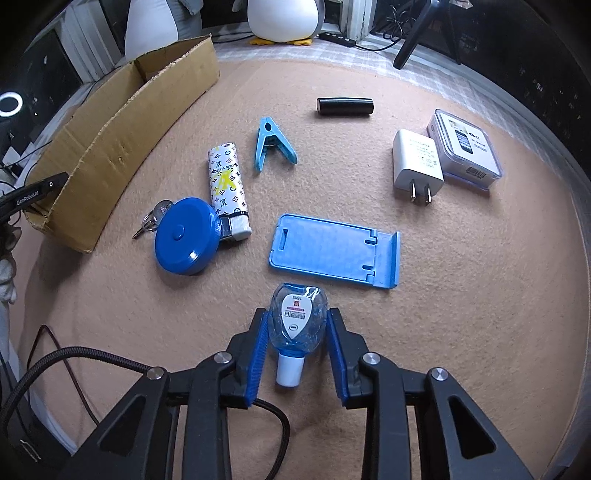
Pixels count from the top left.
Q1. Compare the black cylinder at pixel <344, 107> with the white charger plug at pixel <417, 167>: which one is closer to the camera?
A1. The white charger plug

Q2. Compare point <439, 105> with the blue round tape measure at pixel <185, 236>: which one is closer to the camera?
A2. The blue round tape measure at pixel <185, 236>

Q3. Compare the blue clip at pixel <269, 136> with the blue phone stand at pixel <334, 255>: which one is closer to the camera?
A3. The blue phone stand

Q4. Compare point <188, 273> with point <332, 209>: which one is closer to the camera?
A4. Point <188, 273>

